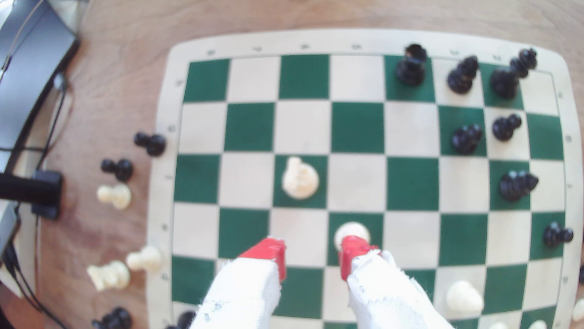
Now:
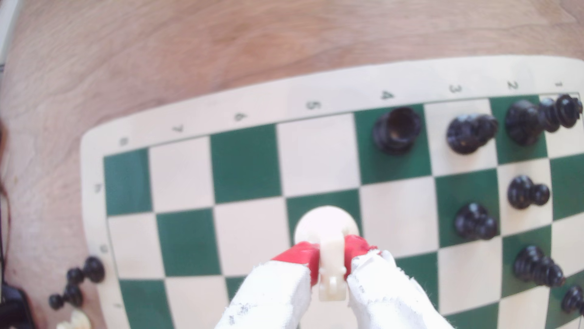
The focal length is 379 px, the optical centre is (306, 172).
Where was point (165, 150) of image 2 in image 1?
[244, 62]
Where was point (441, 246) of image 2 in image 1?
[441, 154]
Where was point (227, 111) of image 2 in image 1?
[296, 42]
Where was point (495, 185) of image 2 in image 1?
[482, 121]
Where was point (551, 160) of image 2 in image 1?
[527, 113]
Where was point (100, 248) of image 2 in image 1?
[168, 128]
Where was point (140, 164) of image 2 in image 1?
[222, 70]
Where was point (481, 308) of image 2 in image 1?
[470, 214]
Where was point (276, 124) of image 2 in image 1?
[330, 55]
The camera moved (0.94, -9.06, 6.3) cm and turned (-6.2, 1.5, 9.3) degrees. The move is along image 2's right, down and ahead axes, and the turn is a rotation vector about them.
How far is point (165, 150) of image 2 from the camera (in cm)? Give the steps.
Match in image 1: (244, 62)
Lens distortion: too large to triangulate
Depth by eye ≈ 19.6 cm
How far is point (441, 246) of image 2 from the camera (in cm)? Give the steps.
Match in image 1: (441, 154)
Lens distortion: too large to triangulate
Depth by eye ≈ 17.9 cm
